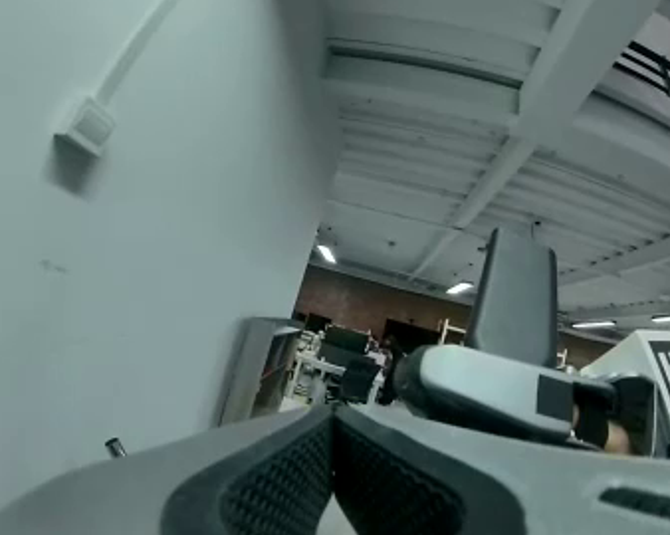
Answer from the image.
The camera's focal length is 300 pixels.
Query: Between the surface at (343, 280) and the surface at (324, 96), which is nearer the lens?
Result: the surface at (324, 96)
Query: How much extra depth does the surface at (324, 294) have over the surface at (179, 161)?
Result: 514 cm
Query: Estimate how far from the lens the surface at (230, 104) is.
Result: 87 cm
